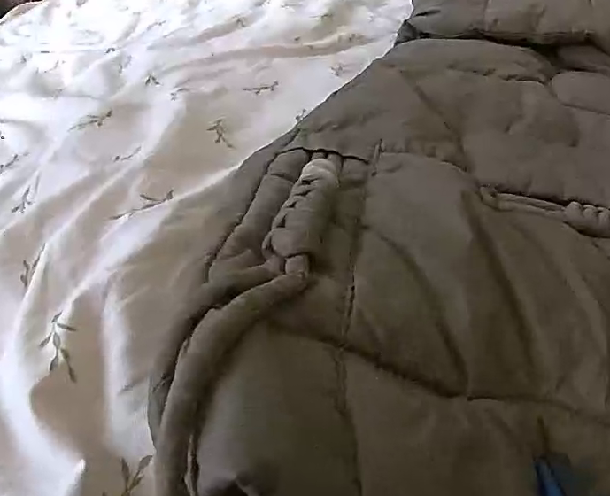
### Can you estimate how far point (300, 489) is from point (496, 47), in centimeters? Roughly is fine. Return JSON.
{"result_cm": 29}

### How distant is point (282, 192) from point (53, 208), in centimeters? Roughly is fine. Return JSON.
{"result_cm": 11}

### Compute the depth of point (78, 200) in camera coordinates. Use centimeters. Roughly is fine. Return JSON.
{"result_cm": 21}

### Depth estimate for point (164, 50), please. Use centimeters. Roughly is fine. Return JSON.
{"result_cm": 37}

